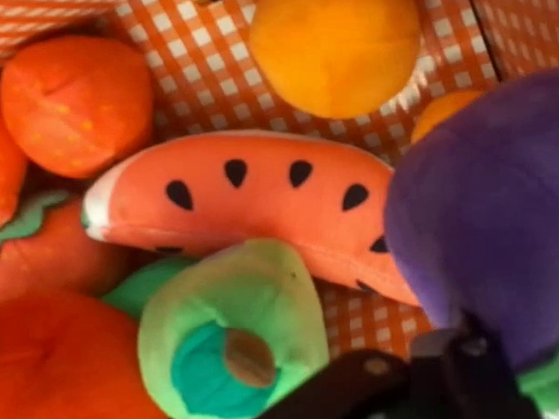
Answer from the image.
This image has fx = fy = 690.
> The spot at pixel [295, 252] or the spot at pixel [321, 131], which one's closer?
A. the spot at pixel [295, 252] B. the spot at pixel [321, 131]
A.
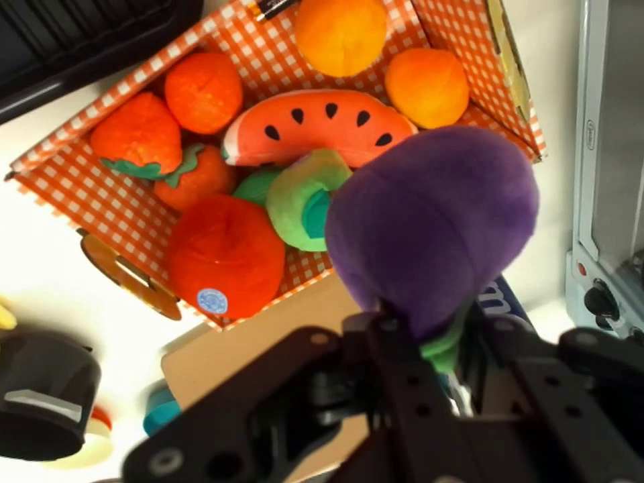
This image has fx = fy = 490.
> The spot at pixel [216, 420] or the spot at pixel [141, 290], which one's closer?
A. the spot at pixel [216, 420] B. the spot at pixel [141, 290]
A.
